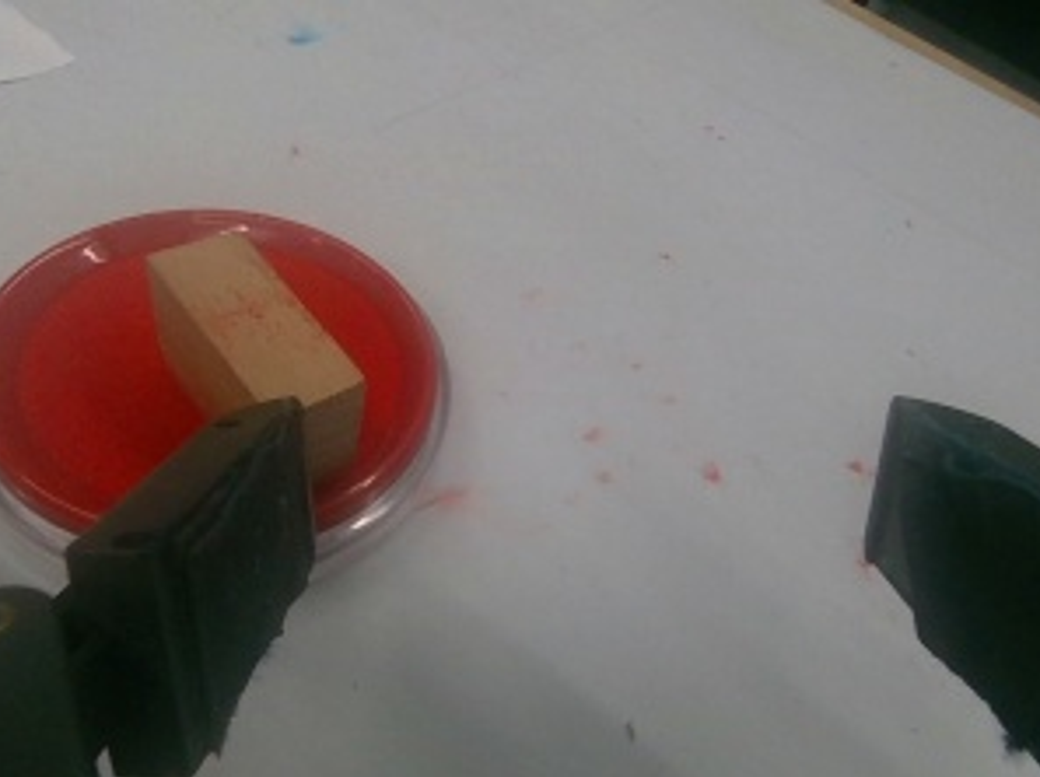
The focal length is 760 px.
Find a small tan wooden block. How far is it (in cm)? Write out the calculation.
Pixel: (250, 355)
Edges: (164, 252), (344, 463)
Span in the image = √((344 - 164)² + (463 - 252)²) = 277 px
True span ≈ 4.1 cm
Distance = focal length · true span / span in the image = 760 · 4.1 / 277 = 11.2 cm
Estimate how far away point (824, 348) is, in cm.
20.4
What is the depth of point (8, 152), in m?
0.17
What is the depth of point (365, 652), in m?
0.12
